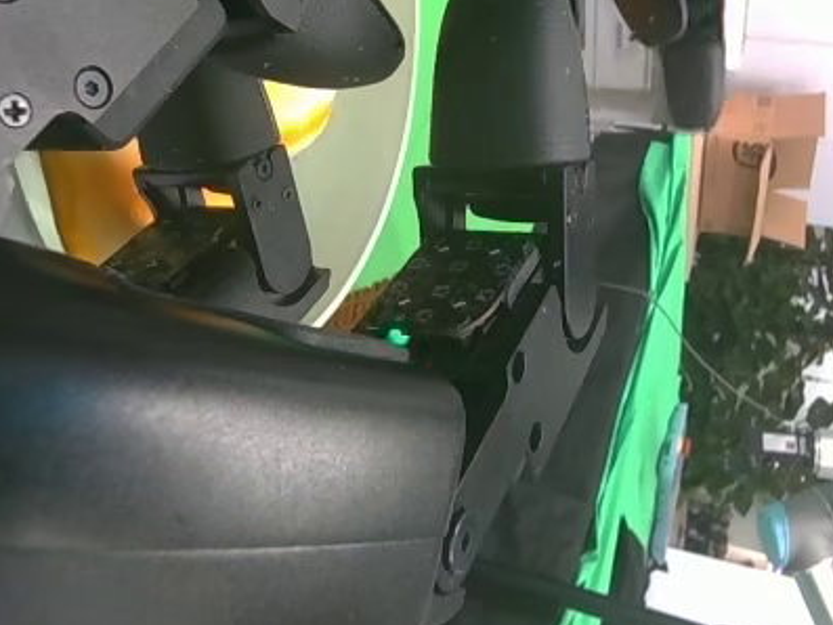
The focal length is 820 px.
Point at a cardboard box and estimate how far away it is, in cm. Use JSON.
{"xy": [762, 143], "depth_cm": 224.8}
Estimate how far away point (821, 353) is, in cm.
420.5
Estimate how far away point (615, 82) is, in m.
2.225
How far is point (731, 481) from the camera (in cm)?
412.5
